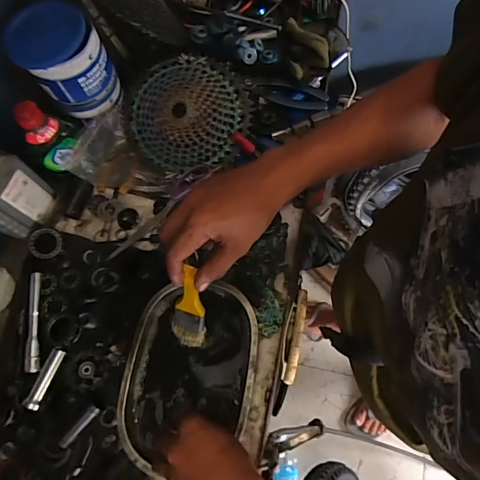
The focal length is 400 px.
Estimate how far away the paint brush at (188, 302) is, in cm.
46.5
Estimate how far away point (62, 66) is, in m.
0.511
